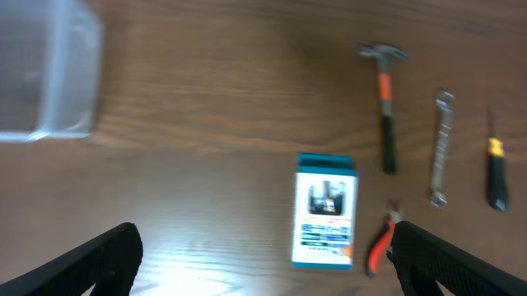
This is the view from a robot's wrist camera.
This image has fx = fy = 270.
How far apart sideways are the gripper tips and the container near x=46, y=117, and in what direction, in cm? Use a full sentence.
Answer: In the left-right direction, the container near x=46, y=117 is displaced from the claw by 21.5 centimetres left.
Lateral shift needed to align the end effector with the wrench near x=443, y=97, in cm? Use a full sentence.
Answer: The arm's lateral step to align the jaws with the wrench is 26.3 centimetres right.
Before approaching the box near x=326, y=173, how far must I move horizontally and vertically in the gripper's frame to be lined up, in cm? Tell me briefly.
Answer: Move the gripper 8.4 centimetres right and 10.7 centimetres down.
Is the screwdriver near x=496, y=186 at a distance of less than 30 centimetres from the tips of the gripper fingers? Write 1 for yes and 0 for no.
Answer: 0
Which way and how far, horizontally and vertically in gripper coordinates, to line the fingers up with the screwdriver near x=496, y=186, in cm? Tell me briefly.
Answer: You'd move 32.9 centimetres right and 13.3 centimetres down.
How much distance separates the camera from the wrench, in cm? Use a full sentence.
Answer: The z-distance from the camera to the wrench is 38.5 centimetres.
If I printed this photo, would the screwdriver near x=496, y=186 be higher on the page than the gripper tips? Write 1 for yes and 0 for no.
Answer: 1.
